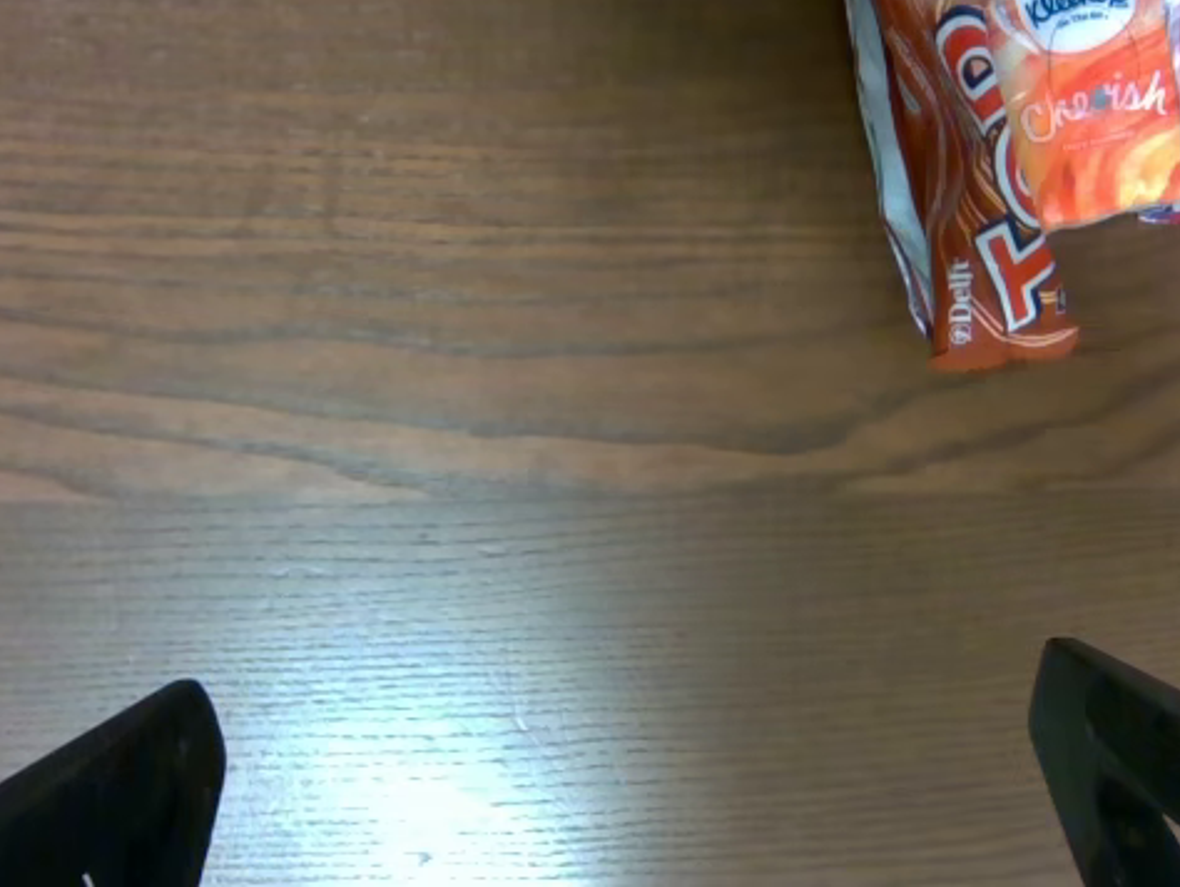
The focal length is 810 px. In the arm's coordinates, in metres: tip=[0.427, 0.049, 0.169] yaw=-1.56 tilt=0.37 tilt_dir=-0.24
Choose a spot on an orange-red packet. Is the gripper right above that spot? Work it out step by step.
Orange-red packet: pixel (1081, 41)
Where the gripper would land: (551, 504)
Gap right in the image: about 0.153 m
Gap up in the image: about 0.142 m
Image right, in the arm's axes = (cos(yaw), sin(yaw)) = (cos(-1.56), sin(-1.56)) = (0.011, -1.000)
Image up, in the arm's axes = (-sin(yaw), cos(yaw)) = (1.000, 0.011)
Move = gap right * image right + gap up * image up = 0.153 * (0.011, -1.000) + 0.142 * (1.000, 0.011) = (0.144, -0.151) m
Target = tip + move = (0.427, 0.049) + (0.144, -0.151) = (0.571, -0.102) m
Distance to move = sqrt(0.144^2 + (-0.151)^2) = 0.209 m
Lined up (within 0.02 m)? 0.209 >= 0.02, so no
